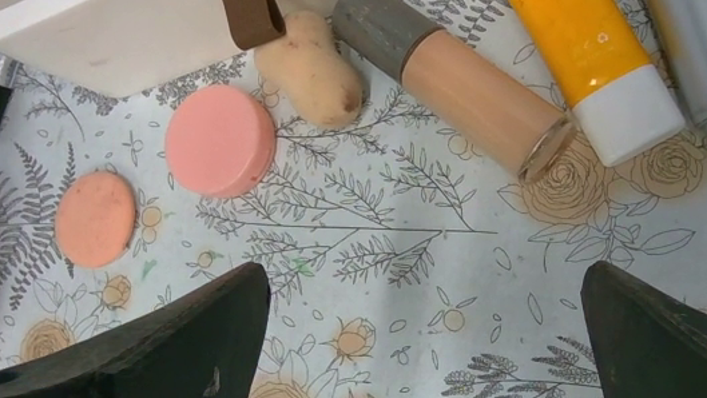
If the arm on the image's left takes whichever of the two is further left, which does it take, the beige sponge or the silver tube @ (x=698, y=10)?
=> the beige sponge
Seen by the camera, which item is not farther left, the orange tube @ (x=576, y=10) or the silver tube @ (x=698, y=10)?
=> the silver tube
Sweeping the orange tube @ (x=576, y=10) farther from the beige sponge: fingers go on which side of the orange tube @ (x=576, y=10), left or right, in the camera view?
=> left
